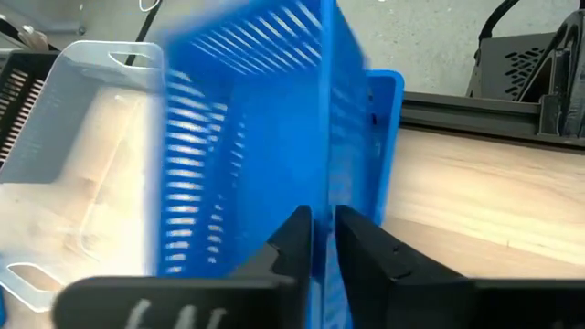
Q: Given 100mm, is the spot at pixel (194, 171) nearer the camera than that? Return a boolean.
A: False
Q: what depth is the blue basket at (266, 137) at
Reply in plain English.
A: From the viewpoint of this photo, the blue basket at (266, 137) is 193mm away.
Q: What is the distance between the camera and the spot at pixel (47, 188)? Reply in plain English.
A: Along the camera's viewing axis, the spot at pixel (47, 188) is 343mm out.
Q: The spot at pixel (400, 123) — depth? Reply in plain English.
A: Looking through the camera, the spot at pixel (400, 123) is about 210mm away.
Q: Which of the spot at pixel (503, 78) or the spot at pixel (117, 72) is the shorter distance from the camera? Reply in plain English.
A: Of the spot at pixel (503, 78) and the spot at pixel (117, 72), the camera is closer to the spot at pixel (117, 72).
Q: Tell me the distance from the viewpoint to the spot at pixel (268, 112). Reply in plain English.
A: The z-distance from the camera to the spot at pixel (268, 112) is 194mm.
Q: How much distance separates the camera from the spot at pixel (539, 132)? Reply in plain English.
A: The camera sees the spot at pixel (539, 132) at a depth of 169mm.
